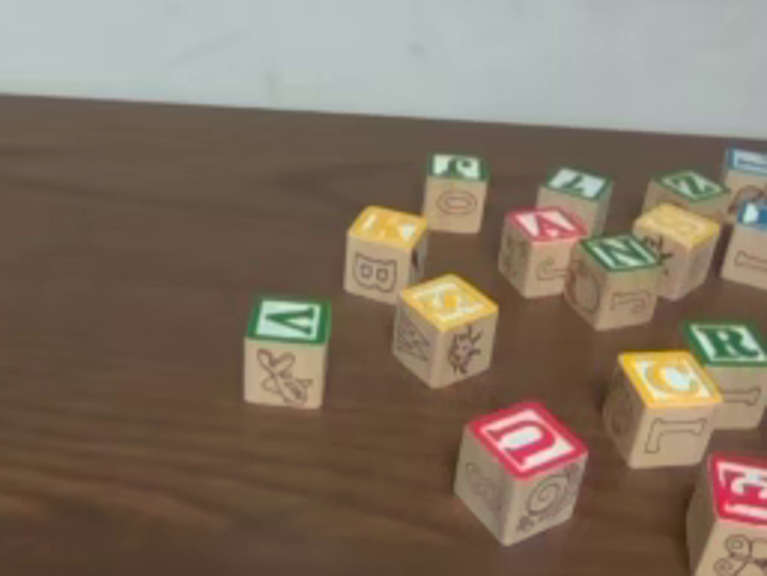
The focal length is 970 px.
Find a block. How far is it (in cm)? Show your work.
Location: (523, 452)
Endpoints: (474, 422), (566, 520)
Apparent size = sqrt((566 - 474)**2 + (520 - 422)**2) = 134 px
Physical size ~ 4.6 cm
Depth = focal length * physical size / apparent size = 970 * 4.6 / 134 = 33.3 cm
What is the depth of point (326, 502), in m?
0.33
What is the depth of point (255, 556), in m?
0.31
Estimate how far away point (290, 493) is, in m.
0.33
